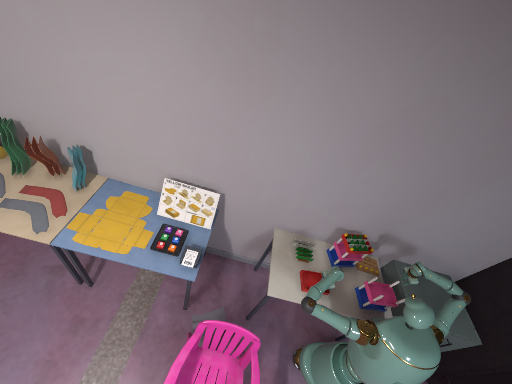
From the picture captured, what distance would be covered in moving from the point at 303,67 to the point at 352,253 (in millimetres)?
1337

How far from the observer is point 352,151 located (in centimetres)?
138.7

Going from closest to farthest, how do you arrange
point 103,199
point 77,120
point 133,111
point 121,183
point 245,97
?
point 245,97 < point 133,111 < point 77,120 < point 103,199 < point 121,183

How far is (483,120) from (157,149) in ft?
6.198

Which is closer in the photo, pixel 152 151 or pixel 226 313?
pixel 152 151

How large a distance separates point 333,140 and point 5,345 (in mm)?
2649

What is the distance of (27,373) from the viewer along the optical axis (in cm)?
156.4

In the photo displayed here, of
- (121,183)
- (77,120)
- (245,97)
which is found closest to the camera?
(245,97)

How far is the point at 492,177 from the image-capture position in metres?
1.377

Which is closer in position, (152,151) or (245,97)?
(245,97)

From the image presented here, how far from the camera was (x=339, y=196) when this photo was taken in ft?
5.449

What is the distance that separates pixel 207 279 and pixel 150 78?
183.9cm

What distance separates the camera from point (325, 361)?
1680 mm

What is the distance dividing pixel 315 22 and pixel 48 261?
8.876 feet

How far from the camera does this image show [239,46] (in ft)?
3.542

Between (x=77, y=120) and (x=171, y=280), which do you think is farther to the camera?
(x=171, y=280)

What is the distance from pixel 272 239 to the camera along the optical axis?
207.0 cm

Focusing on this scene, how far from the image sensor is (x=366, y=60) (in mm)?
1047

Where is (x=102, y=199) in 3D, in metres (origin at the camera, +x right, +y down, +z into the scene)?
(-1.150, 0.056, 1.714)

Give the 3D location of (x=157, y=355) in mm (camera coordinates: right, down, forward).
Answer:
(-780, 1296, 1812)

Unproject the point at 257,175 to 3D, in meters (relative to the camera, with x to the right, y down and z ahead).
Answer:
(0.011, -0.118, 1.630)

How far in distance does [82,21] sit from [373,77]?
142.1cm

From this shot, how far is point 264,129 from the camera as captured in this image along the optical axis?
53.81 inches
